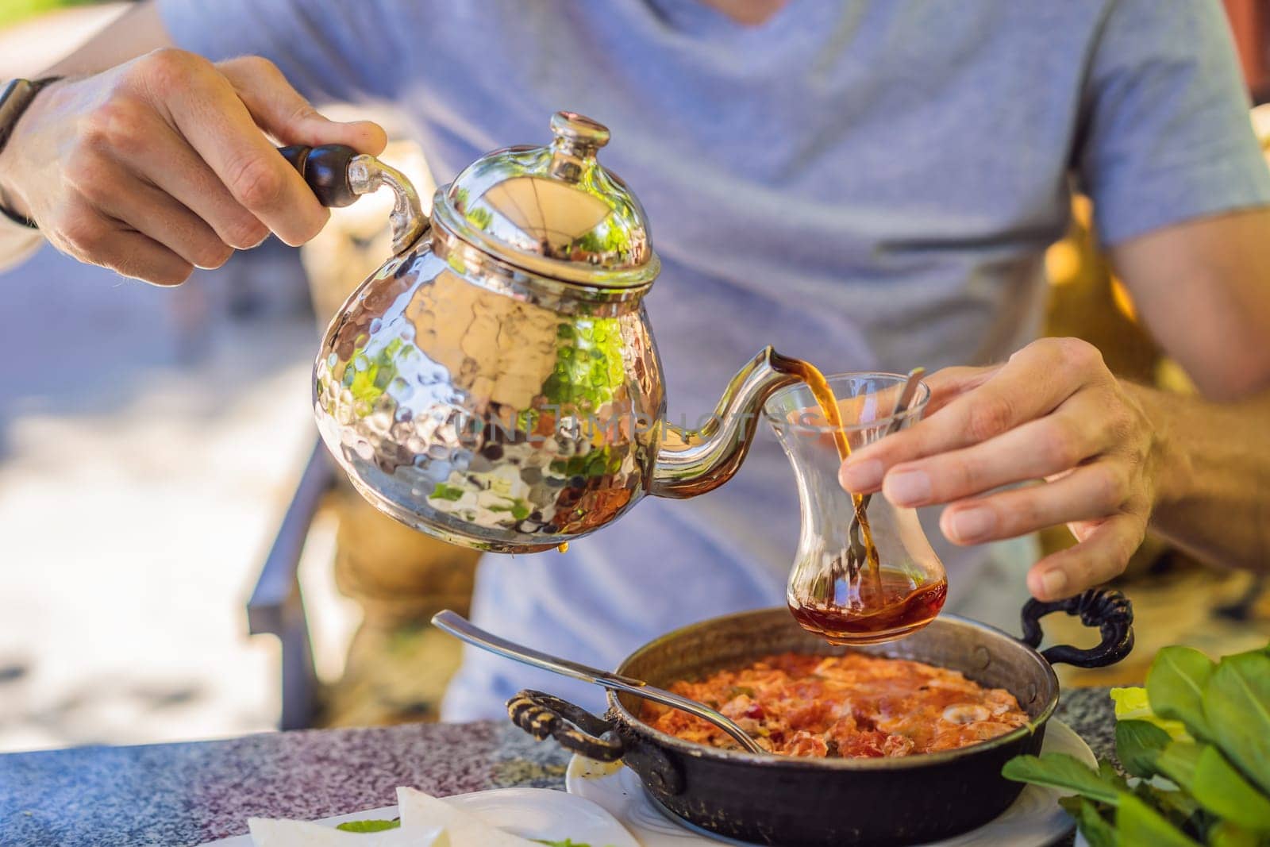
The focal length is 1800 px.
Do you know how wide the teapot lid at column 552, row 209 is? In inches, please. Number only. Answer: 2.5
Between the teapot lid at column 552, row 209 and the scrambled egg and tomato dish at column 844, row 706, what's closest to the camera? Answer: teapot lid
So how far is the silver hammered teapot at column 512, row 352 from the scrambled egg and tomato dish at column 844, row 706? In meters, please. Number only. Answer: 0.197
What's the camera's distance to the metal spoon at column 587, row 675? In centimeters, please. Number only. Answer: 63.2
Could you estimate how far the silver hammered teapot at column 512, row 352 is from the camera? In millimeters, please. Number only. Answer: 561
